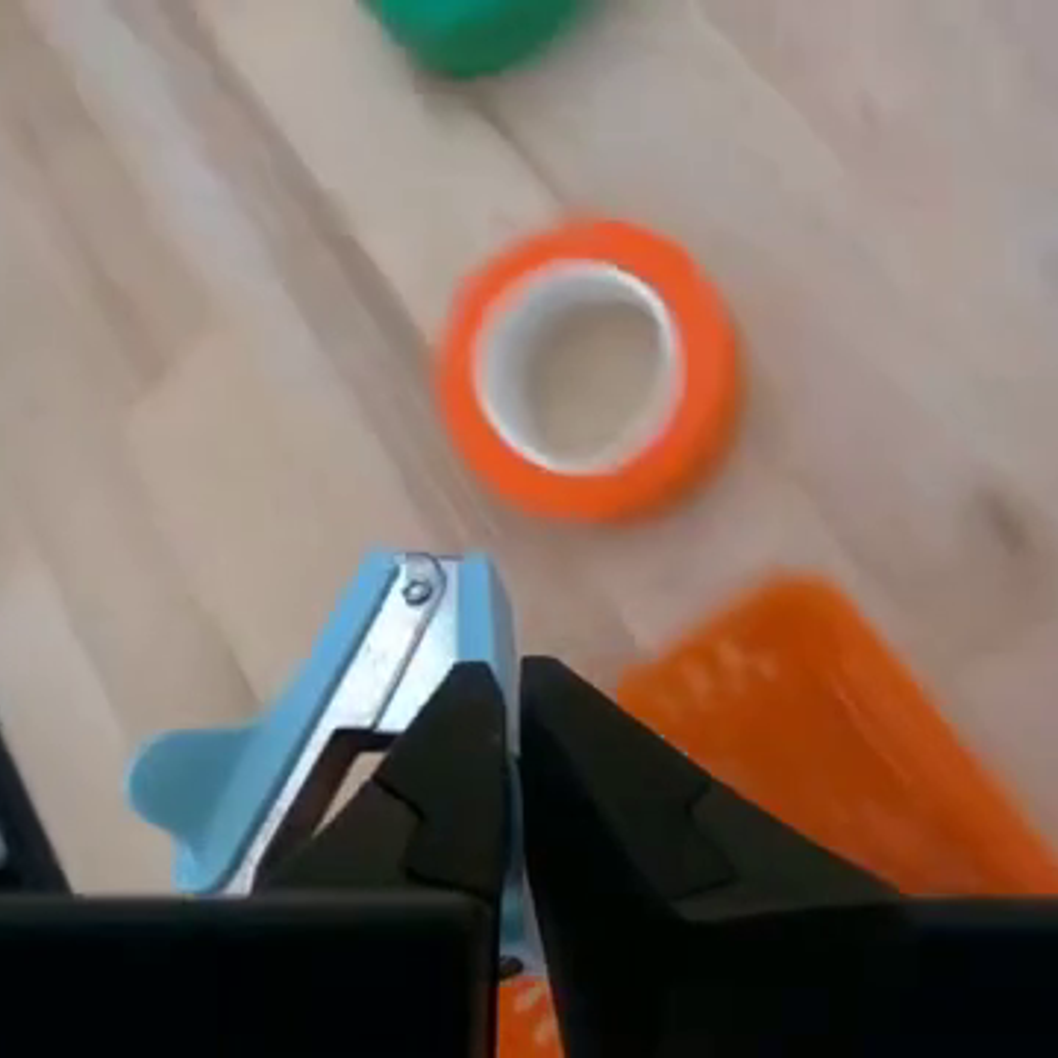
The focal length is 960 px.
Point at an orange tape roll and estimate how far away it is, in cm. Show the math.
Location: (598, 263)
Edges: (439, 370), (736, 370)
Size in pixels = 736 - 439 = 297 px
Real size ~ 6.2 cm
Distance = focal length * real size / size in pixels = 960 * 6.2 / 297 = 20.0 cm
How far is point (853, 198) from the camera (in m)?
0.197
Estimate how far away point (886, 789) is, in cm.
17.1
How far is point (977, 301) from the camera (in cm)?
18.7
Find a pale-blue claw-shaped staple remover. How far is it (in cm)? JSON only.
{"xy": [233, 783], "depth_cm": 13.1}
